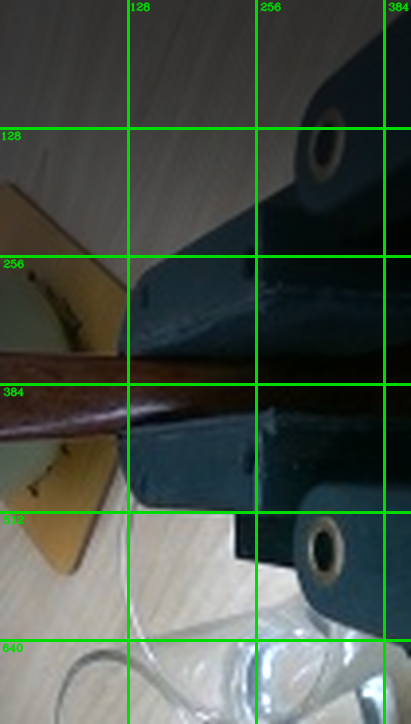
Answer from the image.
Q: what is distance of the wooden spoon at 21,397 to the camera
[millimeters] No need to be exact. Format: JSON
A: {"result_mm": 89}
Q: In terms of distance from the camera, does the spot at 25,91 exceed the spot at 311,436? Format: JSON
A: {"result": true}
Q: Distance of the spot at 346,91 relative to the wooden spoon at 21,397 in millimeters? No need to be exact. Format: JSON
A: {"result_mm": 43}
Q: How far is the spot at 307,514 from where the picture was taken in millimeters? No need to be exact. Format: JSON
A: {"result_mm": 71}
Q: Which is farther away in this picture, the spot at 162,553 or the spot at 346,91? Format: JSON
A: {"result": "spot at 162,553"}
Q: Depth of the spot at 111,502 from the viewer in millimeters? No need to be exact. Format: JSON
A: {"result_mm": 364}
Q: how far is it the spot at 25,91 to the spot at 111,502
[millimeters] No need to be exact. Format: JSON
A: {"result_mm": 188}
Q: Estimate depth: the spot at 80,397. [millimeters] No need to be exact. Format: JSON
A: {"result_mm": 89}
